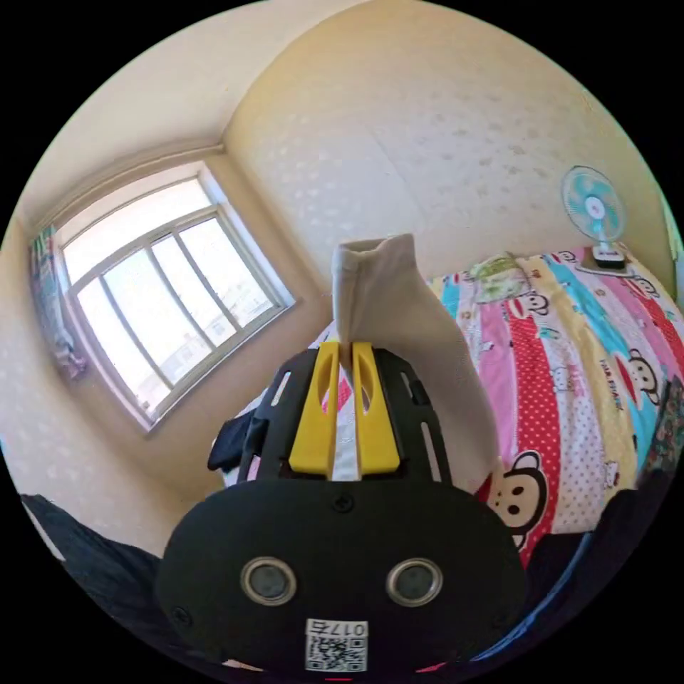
- the surface at column 425, row 200 depth (from camera): 4.0 feet.
- camera depth of the surface at column 300, row 312: 7.9 feet.
- camera proximity the surface at column 194, row 493 vs the surface at column 276, row 227: The surface at column 194, row 493.
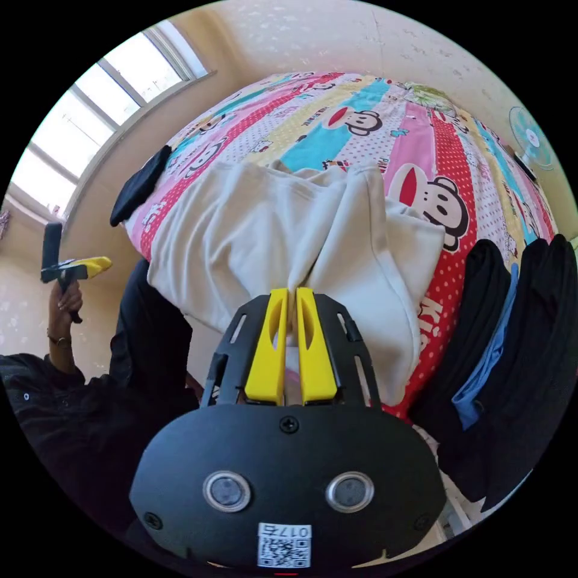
- the surface at column 285, row 146 depth (from camera): 1.2 feet.
- camera depth of the surface at column 165, row 348: 1.3 feet.
- camera proximity the surface at column 338, row 144 vs the surface at column 397, row 412: The surface at column 397, row 412.
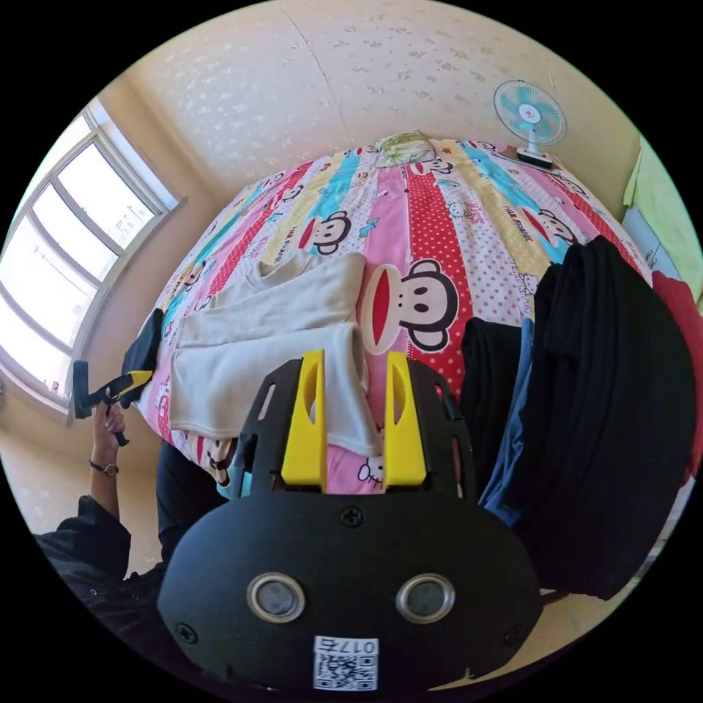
- the surface at column 186, row 302 depth (from camera): 2.5 feet.
- camera depth of the surface at column 490, row 386: 0.8 feet.
- camera proximity the surface at column 367, row 236 vs the surface at column 495, row 315: The surface at column 495, row 315.
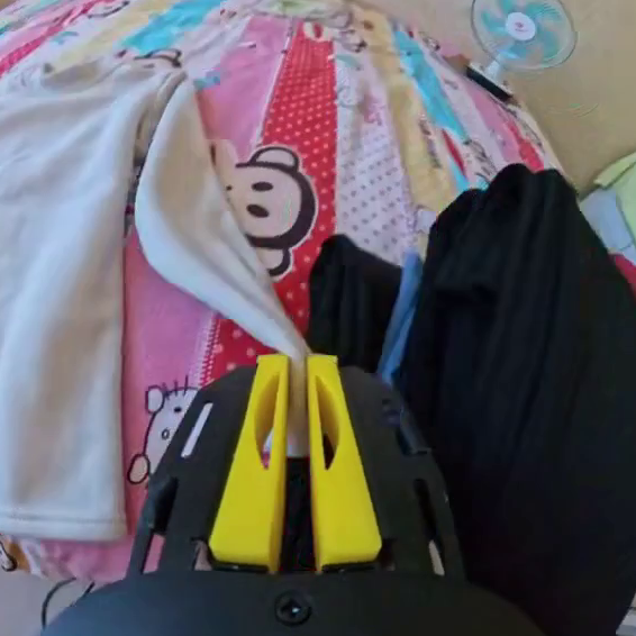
- the surface at column 403, row 97 depth (from camera): 2.2 feet.
- camera depth of the surface at column 23, row 432: 0.6 feet.
- camera proximity the surface at column 428, row 167 vs the surface at column 117, row 508: The surface at column 117, row 508.
